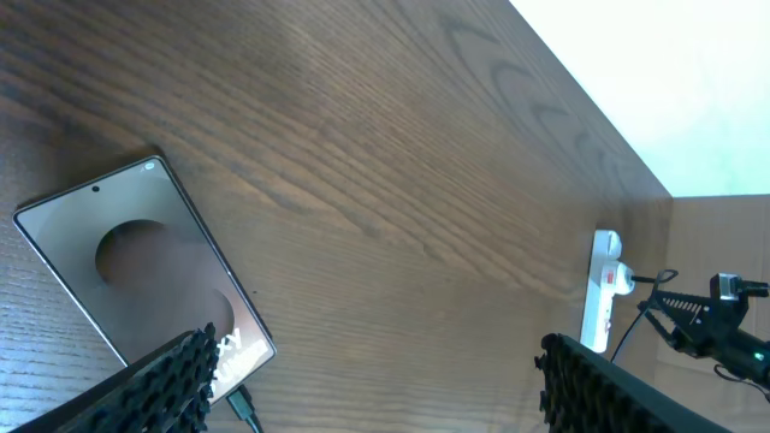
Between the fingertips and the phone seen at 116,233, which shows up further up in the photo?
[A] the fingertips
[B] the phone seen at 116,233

B

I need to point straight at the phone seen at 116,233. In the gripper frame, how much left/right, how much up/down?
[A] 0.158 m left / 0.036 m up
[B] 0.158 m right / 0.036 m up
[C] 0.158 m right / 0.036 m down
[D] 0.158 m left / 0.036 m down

D

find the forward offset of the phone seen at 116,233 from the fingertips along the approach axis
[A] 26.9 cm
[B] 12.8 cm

B

